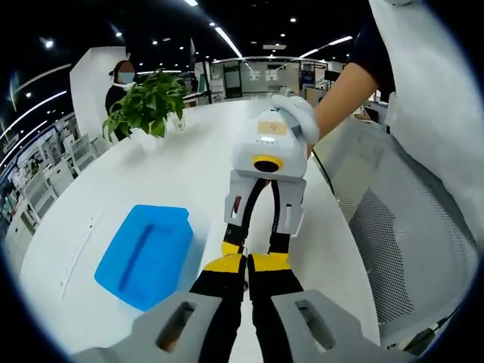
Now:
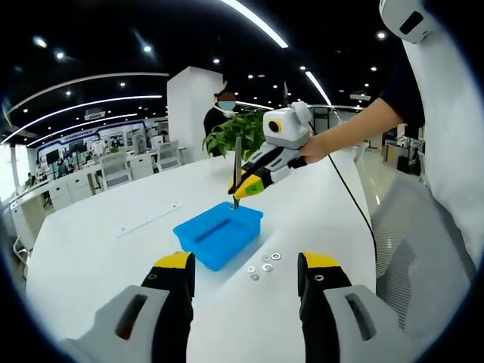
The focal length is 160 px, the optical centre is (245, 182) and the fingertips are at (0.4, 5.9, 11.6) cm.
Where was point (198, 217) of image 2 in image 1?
[116, 237]
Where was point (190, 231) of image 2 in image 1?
[113, 267]
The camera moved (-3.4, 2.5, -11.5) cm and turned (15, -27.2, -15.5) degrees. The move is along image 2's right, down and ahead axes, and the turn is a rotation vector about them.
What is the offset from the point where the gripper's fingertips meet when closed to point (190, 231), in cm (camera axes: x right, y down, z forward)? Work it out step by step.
Match in image 1: (113, 267)
Lens distortion: too large to triangulate
Depth by eye ≈ 33.0 cm
Right of the camera ≈ -12.1 cm
Down from the camera ≈ 10.9 cm
Offset = (right, down, depth) − fingertips = (-12.1, 10.9, 33.0) − (0.4, 5.9, 11.6) = (-12.5, 5.0, 21.4) cm
Between the fingers? no
